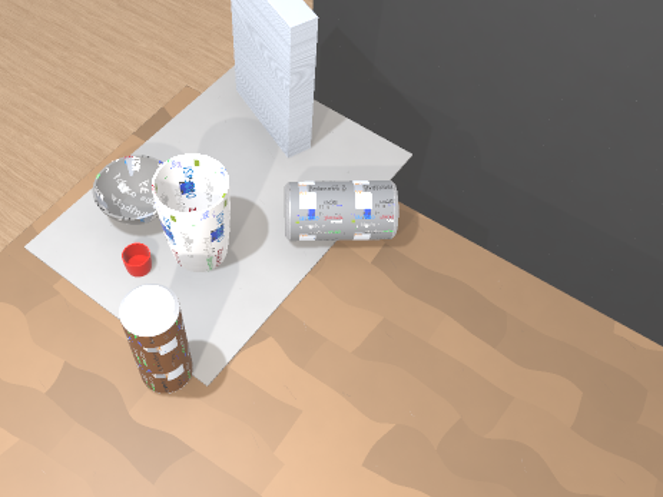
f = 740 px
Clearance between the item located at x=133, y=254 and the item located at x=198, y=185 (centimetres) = 2.2 centimeters
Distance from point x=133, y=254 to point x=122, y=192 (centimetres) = 8.3 centimeters
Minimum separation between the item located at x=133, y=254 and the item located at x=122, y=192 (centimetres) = 2.1 centimeters
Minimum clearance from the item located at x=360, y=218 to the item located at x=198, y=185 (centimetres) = 6.0 centimeters
